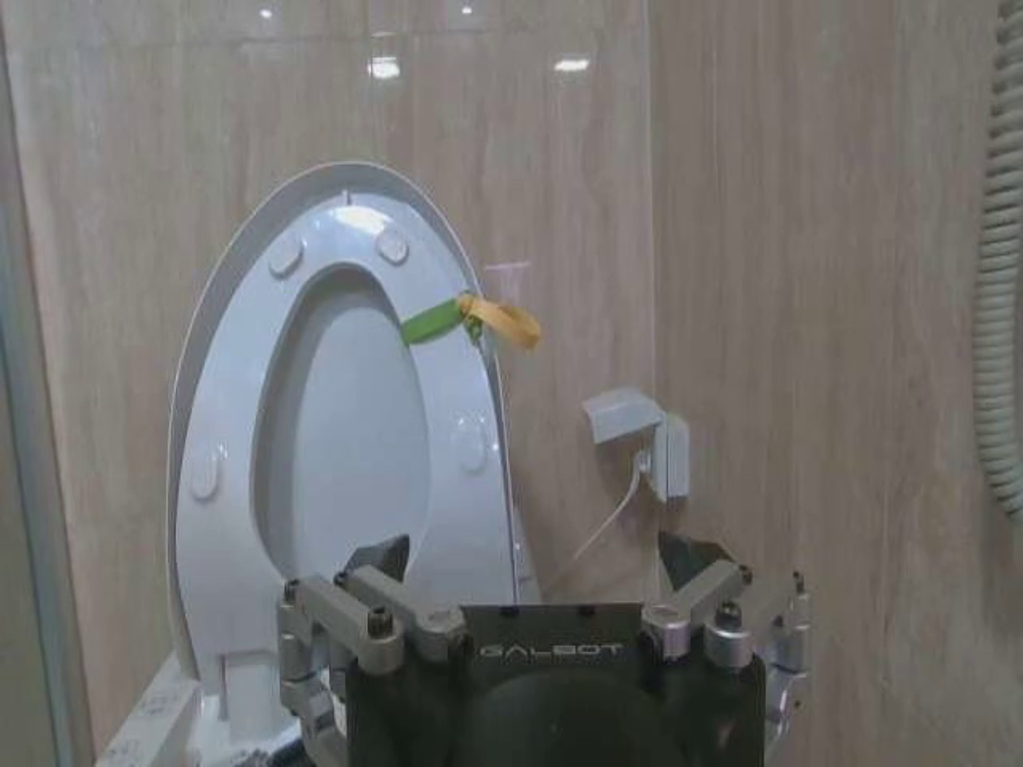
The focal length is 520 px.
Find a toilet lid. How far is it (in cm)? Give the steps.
Pixel: (328, 438)
Endpoints: (170, 437), (501, 408)
Size in pixels = √((501 − 170)² + (437 − 408)²) = 332 px
True size ≈ 36.8 cm
Distance from the camera = focal length × true size ÷ size in pixels = 520 × 36.8 ÷ 332 = 57.6 cm
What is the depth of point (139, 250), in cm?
86.1
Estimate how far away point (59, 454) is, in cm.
87.8
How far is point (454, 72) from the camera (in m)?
0.870
